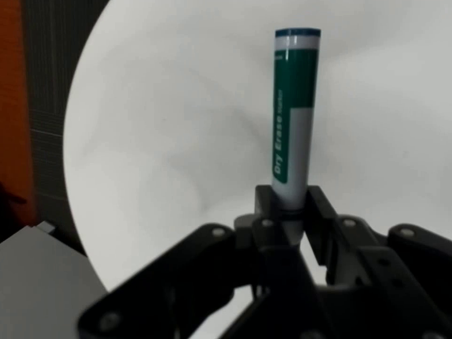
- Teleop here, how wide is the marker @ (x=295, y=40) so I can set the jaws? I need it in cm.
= 1.6
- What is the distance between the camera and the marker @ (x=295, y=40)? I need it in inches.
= 5.2
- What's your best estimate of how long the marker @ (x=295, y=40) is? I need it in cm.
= 7.6
